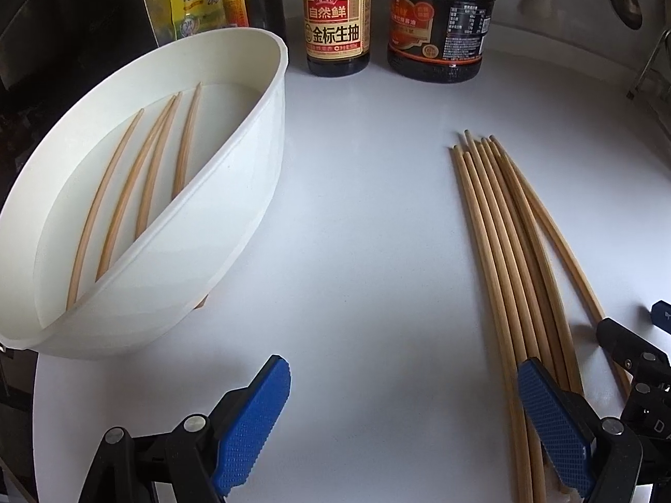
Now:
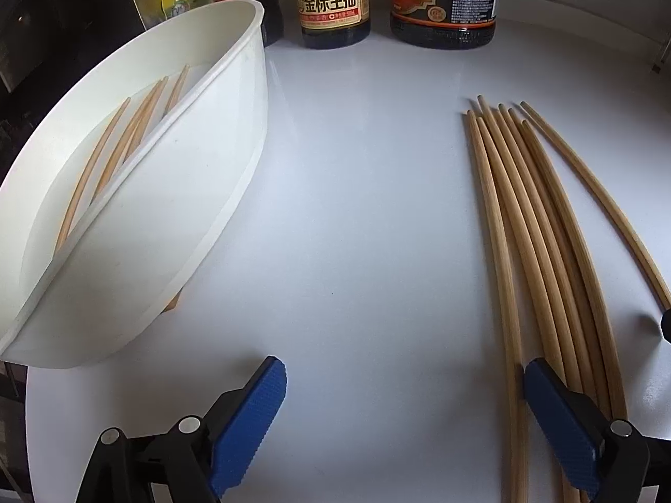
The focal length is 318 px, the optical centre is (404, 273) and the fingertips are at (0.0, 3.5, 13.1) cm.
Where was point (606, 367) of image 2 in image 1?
[567, 369]
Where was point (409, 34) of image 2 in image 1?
[404, 67]
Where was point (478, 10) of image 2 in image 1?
[467, 48]
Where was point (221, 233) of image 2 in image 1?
[248, 243]
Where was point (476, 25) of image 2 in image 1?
[464, 62]
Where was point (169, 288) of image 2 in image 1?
[204, 288]
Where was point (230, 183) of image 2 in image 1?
[259, 201]
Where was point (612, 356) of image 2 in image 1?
[572, 359]
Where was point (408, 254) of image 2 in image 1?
[406, 269]
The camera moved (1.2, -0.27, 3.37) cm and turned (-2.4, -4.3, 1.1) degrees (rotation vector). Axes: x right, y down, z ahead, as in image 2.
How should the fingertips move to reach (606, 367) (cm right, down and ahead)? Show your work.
In image 1: (567, 369)
Lens distortion: too large to triangulate
Estimated depth ≈ 11.3 cm
Right of the camera ≈ 8.8 cm
Down from the camera ≈ 4.1 cm
From the fingertips = (right, down, depth) − fingertips = (8.8, 4.1, 11.3) − (0.0, 3.5, 13.1) = (8.8, 0.6, -1.8) cm
Is that point where the fingertips would close? no
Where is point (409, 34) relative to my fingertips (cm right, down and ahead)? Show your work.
In image 1: (404, 67)
Lens distortion: too large to triangulate
Estimated depth ≈ 22.2 cm
Right of the camera ≈ 0.5 cm
Down from the camera ≈ -21.1 cm
From the fingertips = (right, down, depth) − fingertips = (0.5, -21.1, 22.2) − (0.0, 3.5, 13.1) = (0.5, -24.6, 9.1) cm
Is that point where the fingertips would close? no
